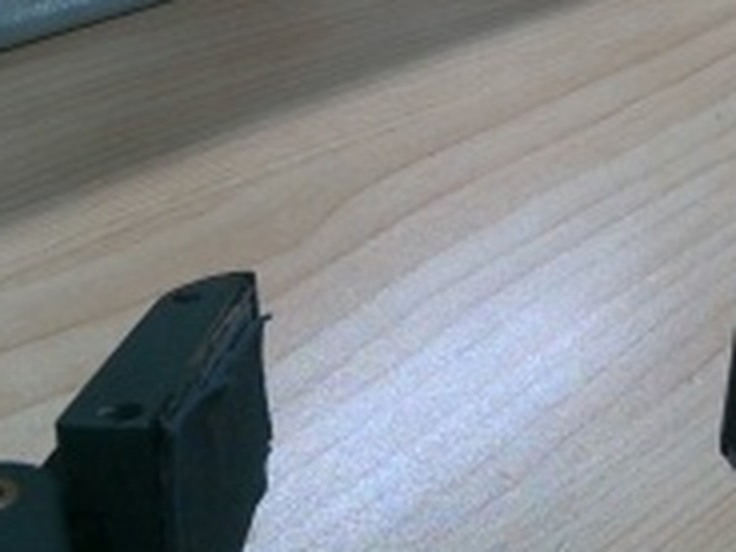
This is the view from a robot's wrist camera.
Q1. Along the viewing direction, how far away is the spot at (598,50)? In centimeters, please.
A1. 23.5 centimeters

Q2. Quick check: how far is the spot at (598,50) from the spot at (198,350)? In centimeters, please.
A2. 18.0 centimeters

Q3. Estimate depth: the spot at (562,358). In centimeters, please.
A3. 17.6 centimeters

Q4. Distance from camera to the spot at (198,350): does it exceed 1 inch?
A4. yep

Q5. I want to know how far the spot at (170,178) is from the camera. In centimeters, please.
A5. 18.9 centimeters

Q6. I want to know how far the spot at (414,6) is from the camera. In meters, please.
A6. 0.234 meters

